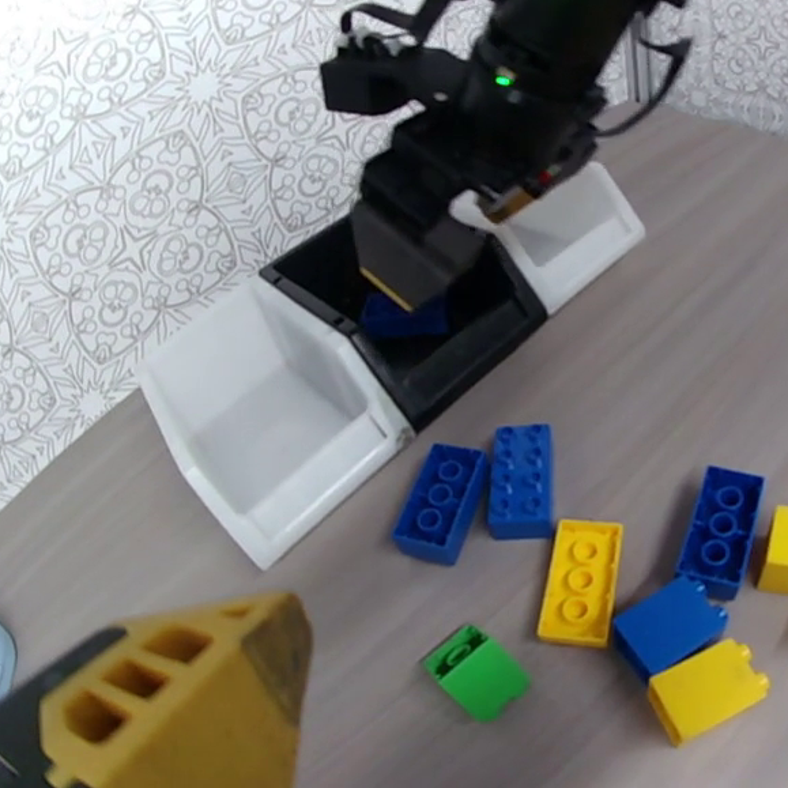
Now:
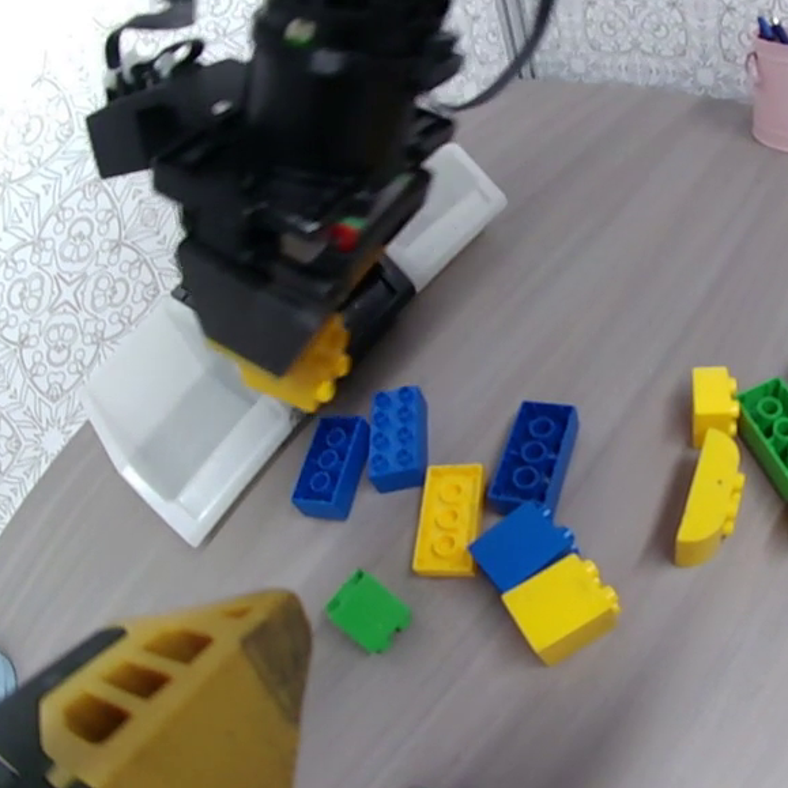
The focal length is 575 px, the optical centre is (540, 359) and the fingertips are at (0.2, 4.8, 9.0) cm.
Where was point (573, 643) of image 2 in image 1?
[713, 727]
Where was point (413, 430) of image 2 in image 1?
[543, 475]
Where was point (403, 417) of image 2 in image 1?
[532, 458]
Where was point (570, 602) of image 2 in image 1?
[725, 689]
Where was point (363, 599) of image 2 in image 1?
[479, 664]
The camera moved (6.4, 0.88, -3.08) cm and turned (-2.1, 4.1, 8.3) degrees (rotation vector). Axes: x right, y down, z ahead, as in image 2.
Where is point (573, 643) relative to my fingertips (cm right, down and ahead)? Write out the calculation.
Match in image 1: (713, 727)
Lens distortion: too large to triangulate
Estimated depth ≈ 23.1 cm
Right of the camera ≈ 1.4 cm
Down from the camera ≈ 12.6 cm
Offset = (right, down, depth) - fingertips = (1.4, 12.6, 23.1) - (0.2, 4.8, 9.0) = (1.2, 7.8, 14.1) cm
Between the fingers? no
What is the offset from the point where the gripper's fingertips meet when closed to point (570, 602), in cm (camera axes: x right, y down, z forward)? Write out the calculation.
Match in image 1: (725, 689)
Lens distortion: too large to triangulate
Estimated depth ≈ 22.9 cm
Right of the camera ≈ 1.3 cm
Down from the camera ≈ 10.4 cm
Offset = (right, down, depth) - fingertips = (1.3, 10.4, 22.9) - (0.2, 4.8, 9.0) = (1.1, 5.6, 13.9) cm
Between the fingers? no
